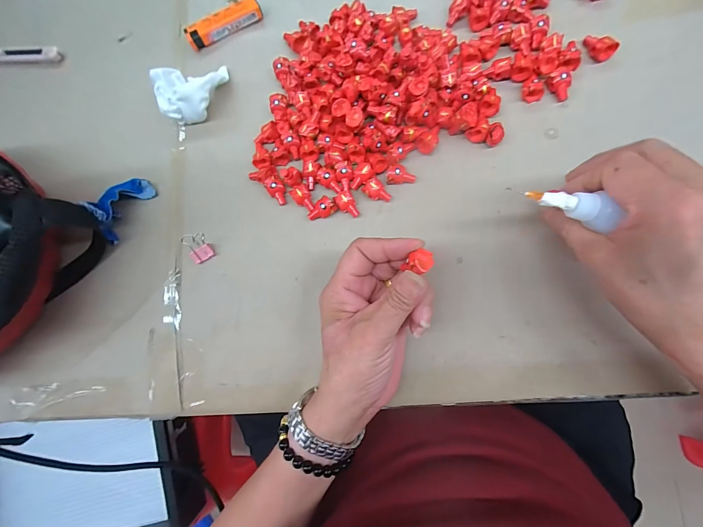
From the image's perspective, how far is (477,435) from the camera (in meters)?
0.302

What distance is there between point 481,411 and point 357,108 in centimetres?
33.1

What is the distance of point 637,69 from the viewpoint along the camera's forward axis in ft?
0.838

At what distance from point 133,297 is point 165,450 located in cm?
28.4

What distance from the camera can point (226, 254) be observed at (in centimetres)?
28.1

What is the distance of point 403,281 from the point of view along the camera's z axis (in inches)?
7.66

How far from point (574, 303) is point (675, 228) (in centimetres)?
9.7

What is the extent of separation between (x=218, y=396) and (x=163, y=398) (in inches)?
2.05

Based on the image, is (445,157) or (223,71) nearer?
(445,157)

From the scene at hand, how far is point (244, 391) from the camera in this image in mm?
268

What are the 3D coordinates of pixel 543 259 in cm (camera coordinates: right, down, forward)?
(15.5, -0.3, 24.1)

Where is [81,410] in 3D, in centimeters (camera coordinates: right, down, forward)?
(-25.1, 13.6, 27.8)

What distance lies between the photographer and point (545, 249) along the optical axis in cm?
24.2

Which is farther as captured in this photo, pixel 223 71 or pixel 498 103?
pixel 223 71

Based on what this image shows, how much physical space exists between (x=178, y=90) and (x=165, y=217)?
118 mm

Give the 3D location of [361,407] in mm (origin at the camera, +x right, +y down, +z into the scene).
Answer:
(7, 97, 202)

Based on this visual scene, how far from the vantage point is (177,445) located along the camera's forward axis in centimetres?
46.3

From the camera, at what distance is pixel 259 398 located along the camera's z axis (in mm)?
266

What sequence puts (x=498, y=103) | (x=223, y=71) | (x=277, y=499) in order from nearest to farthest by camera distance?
1. (x=277, y=499)
2. (x=498, y=103)
3. (x=223, y=71)

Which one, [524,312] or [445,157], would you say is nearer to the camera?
[524,312]

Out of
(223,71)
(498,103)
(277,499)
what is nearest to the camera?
(277,499)

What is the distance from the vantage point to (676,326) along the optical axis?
16.2 cm

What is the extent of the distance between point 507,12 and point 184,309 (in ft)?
1.320
